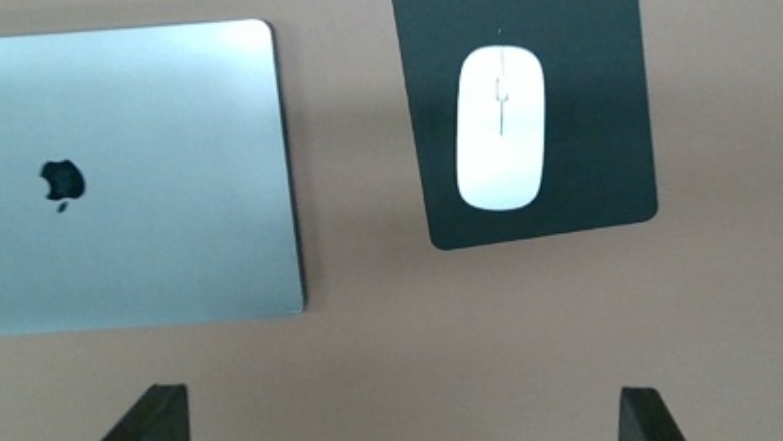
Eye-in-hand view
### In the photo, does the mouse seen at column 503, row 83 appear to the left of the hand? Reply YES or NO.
NO

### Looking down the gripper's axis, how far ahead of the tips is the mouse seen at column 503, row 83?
13 in

